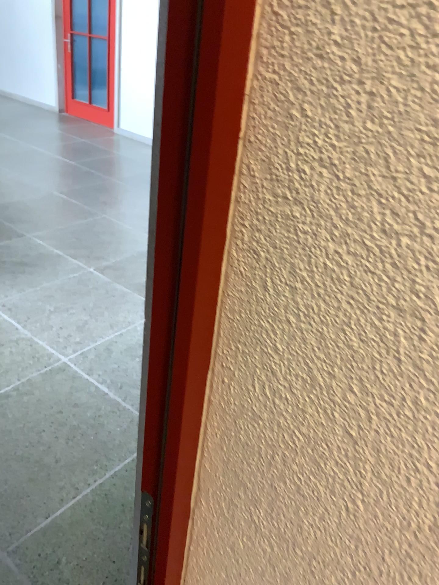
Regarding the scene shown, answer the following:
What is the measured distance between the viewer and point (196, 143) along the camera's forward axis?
0.31 meters

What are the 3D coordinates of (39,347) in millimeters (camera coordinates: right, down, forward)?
(-898, 306, 2453)

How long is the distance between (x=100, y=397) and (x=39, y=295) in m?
0.98

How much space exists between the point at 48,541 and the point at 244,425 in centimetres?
148

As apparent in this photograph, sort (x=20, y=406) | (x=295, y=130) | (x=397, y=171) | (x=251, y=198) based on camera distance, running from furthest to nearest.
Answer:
(x=20, y=406), (x=251, y=198), (x=295, y=130), (x=397, y=171)

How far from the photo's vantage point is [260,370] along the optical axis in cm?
38

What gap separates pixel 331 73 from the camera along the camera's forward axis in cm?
27

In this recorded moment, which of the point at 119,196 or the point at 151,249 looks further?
the point at 119,196

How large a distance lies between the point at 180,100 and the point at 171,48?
4 cm

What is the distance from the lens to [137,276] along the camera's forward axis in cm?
325

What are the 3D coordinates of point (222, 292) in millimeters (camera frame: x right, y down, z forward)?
(2, 5, 385)

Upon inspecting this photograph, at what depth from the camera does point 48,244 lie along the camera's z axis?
11.4ft

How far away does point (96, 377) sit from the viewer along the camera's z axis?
2301 mm

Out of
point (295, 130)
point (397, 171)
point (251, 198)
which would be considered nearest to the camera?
point (397, 171)

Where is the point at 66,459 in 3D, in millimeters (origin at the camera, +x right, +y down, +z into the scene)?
(-580, 660, 1870)

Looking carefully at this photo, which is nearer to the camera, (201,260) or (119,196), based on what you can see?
(201,260)

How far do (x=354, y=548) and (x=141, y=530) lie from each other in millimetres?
333

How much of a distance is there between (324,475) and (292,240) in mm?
181

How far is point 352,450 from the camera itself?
13.6 inches

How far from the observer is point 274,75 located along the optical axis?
0.30 meters

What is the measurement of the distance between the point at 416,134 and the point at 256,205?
115 mm

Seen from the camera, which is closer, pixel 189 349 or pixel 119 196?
pixel 189 349

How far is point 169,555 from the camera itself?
1.65ft
